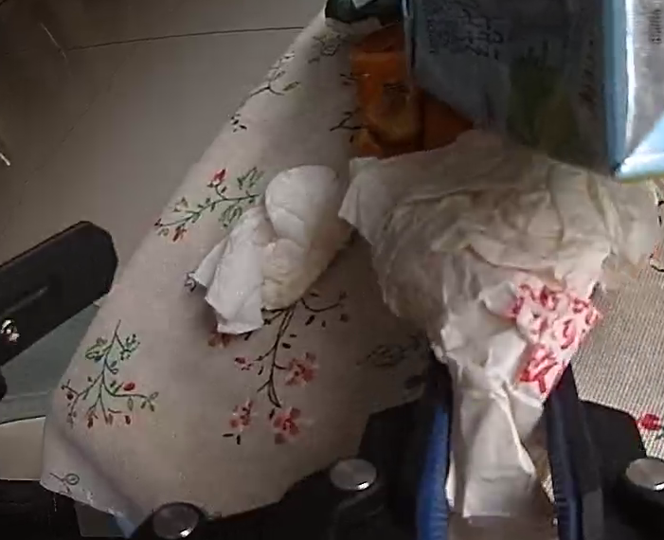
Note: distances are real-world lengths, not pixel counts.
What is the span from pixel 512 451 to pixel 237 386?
0.107m

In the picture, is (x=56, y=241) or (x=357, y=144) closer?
(x=56, y=241)

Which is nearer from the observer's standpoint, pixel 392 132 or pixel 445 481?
pixel 445 481

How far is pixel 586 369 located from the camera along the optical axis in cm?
13.2

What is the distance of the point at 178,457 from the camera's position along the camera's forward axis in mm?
174

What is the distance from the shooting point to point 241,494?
0.515 ft

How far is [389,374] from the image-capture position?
0.157m

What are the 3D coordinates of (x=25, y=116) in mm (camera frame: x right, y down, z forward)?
(-1155, -505, 1862)

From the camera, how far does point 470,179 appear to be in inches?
4.42

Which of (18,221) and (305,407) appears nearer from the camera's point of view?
(305,407)

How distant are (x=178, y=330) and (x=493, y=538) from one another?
140 mm

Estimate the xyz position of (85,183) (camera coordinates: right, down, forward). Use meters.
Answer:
(-0.602, -0.187, 1.300)

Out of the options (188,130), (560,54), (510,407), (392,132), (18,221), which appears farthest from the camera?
(18,221)

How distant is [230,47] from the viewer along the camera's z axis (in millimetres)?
1288

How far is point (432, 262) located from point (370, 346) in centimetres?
6.4

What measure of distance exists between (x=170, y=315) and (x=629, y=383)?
0.507 feet

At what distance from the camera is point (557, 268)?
94mm

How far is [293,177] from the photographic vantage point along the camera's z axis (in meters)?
0.191

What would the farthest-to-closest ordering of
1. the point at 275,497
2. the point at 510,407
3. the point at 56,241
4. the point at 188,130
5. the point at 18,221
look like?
the point at 18,221 > the point at 188,130 > the point at 275,497 > the point at 56,241 > the point at 510,407

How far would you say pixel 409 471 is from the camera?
83 mm

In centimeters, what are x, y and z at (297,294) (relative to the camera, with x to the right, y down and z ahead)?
(-1.1, 0.8, 18.6)

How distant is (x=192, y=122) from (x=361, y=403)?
1.122 metres

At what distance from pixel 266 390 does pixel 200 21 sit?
1515 mm
